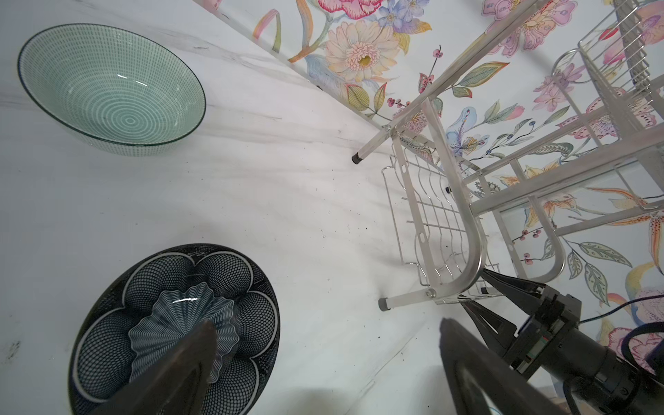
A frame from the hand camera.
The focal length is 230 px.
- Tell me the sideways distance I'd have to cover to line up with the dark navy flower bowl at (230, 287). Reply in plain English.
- Around 8.2 cm to the left.
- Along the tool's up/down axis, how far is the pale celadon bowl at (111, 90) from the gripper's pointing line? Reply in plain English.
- Roughly 7.7 cm up.
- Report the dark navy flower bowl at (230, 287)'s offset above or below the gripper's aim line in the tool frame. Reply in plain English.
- It's 6.3 cm down.
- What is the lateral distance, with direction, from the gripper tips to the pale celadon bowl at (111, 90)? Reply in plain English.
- Just about 20.0 cm to the left.
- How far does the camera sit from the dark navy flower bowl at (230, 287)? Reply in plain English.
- That's 20.0 cm.
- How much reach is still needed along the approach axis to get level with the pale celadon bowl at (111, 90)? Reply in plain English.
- 18.0 cm along the approach axis.
